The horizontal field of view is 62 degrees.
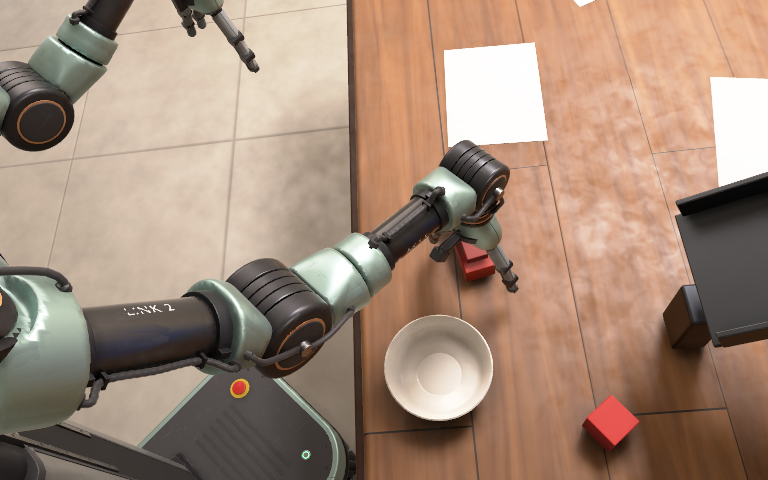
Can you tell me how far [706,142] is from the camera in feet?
3.68

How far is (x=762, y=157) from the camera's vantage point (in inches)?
42.95

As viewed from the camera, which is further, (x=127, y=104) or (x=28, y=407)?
(x=127, y=104)

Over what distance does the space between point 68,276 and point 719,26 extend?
194.3cm

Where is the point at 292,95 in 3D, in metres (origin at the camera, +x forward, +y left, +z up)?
(2.321, 0.330, 0.522)

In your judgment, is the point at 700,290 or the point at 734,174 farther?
the point at 734,174

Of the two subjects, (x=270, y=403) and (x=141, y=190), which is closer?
(x=270, y=403)

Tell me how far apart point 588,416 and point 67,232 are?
1.88 m

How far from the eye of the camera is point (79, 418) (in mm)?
1851

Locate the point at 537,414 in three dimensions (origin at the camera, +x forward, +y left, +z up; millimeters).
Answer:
(944, -225, -256)

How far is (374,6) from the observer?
4.544ft

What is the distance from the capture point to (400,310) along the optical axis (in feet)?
3.44

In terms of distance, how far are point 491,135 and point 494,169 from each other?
1.402 feet

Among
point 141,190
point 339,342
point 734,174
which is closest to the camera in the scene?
point 734,174

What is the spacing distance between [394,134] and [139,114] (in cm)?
150.4

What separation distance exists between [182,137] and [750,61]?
1.78m

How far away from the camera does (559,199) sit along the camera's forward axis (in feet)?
3.63

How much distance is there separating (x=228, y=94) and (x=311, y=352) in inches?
74.21

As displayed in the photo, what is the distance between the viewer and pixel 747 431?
89.6 cm

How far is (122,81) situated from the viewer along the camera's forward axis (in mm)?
2467

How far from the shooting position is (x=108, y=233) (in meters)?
2.14

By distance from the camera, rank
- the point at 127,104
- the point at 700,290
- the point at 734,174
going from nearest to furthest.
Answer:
the point at 700,290 < the point at 734,174 < the point at 127,104

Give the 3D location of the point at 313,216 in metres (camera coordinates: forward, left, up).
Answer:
(2.068, 0.227, 0.076)
